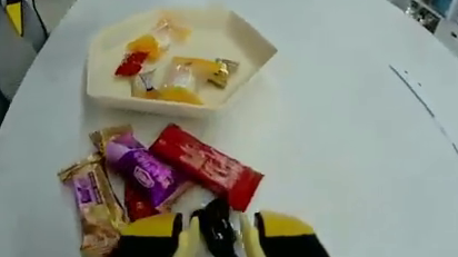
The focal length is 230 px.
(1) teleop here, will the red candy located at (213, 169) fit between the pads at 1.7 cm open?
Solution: No
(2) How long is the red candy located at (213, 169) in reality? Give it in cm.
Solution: 8.1
